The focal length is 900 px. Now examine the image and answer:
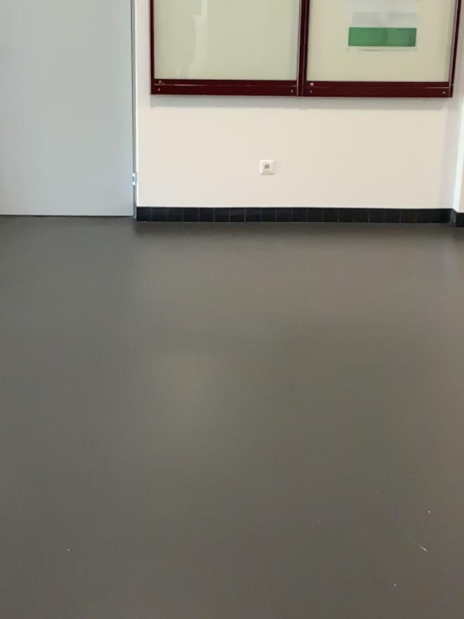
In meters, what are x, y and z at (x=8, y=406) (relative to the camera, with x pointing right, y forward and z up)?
(-0.78, 3.16, -0.33)

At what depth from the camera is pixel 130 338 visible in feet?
12.4

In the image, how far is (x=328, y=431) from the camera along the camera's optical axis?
9.99 ft

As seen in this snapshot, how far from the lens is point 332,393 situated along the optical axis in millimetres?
3328

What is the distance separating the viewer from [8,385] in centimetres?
331

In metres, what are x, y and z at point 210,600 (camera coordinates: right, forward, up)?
(-0.05, 2.22, -0.69)

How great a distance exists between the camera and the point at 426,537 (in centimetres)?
249

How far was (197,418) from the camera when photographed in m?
3.11

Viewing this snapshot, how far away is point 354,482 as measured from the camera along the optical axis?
108 inches

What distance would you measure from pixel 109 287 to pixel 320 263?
3.89ft

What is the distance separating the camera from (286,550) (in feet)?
7.93

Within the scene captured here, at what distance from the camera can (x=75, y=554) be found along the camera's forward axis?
237cm

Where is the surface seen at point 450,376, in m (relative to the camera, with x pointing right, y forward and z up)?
(0.83, 3.48, -0.25)
